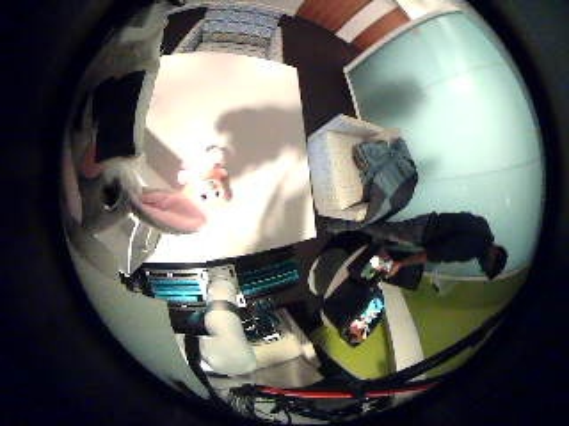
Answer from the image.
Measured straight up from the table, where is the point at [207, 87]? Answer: Relative to the table, the height of the point at [207, 87] is 0.0 centimetres.
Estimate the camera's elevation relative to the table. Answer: The camera is 43.3 centimetres above the table.
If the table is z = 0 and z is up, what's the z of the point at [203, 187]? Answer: Measured up from the table, the point at [203, 187] is at 6.4 centimetres.
